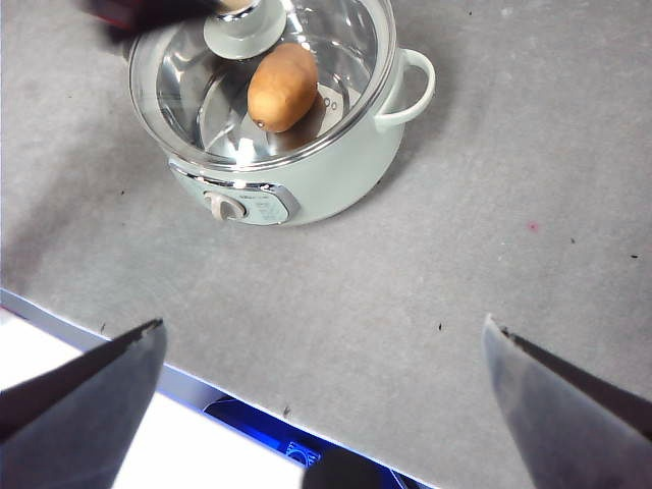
The lid at pixel column 340, row 42 vs the pot at pixel column 340, row 167, closer to tool tip?
=> The pot.
From the hand camera, give the potato at pixel column 282, row 88's vertical offset from the gripper centerline. Use mm.
=> Up by 52 mm.
Left/right offset of the potato at pixel column 282, row 88 with respect to the end effector in mm?
=> Left by 46 mm.
depth of the potato at pixel column 282, row 88
Use mm.
=> 423 mm.
